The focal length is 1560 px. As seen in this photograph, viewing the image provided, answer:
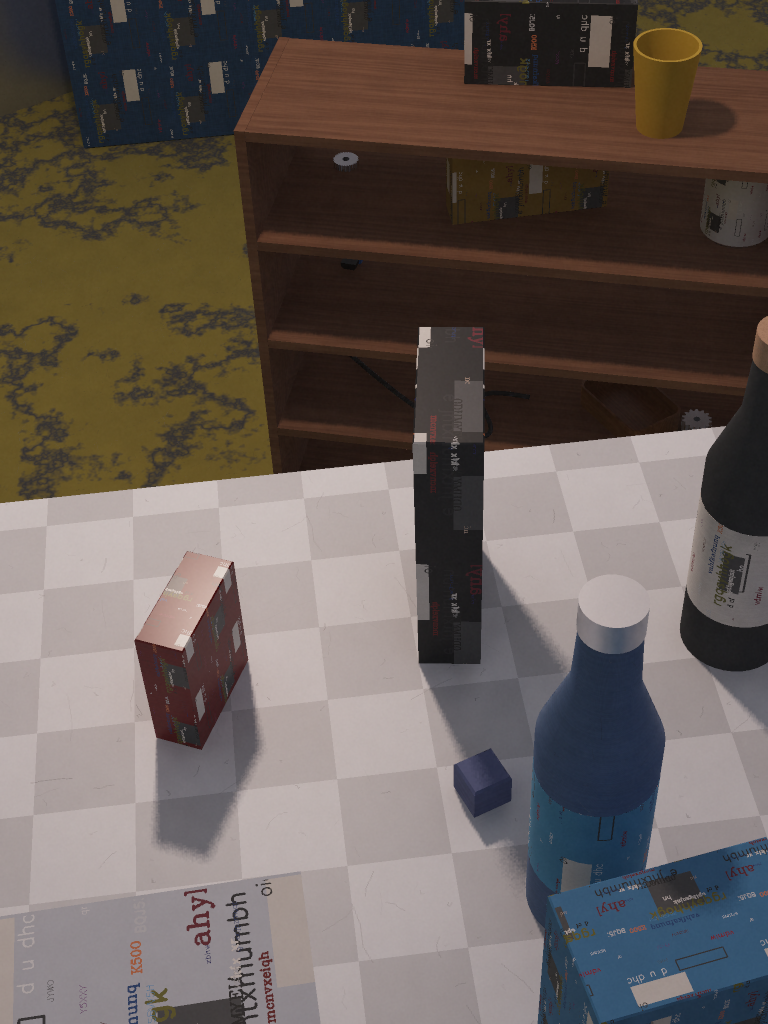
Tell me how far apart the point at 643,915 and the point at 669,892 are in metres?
0.016

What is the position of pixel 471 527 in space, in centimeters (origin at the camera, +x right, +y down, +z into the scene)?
(4.7, 0.8, 84.8)

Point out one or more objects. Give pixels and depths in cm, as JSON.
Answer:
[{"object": "bottle", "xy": [596, 752], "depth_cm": 69.5}]

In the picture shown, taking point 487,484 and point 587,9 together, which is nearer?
point 487,484

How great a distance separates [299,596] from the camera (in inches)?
38.36

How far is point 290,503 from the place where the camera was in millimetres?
1033

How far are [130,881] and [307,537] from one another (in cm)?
26.6

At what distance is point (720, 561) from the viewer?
864mm

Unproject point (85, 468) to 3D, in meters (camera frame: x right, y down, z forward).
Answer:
(-0.425, -0.062, 2.229)

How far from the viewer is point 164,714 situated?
0.880 meters

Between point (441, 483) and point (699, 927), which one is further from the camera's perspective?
point (441, 483)

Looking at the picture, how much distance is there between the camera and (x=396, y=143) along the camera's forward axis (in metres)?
1.549

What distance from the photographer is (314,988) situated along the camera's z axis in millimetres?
788

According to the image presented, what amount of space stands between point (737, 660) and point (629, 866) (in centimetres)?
19.9

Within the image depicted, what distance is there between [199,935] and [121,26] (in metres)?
2.153

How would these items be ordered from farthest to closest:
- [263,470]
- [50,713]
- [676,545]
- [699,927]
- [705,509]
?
[263,470], [676,545], [50,713], [705,509], [699,927]

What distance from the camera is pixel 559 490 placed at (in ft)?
3.388

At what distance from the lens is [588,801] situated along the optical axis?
0.712 metres
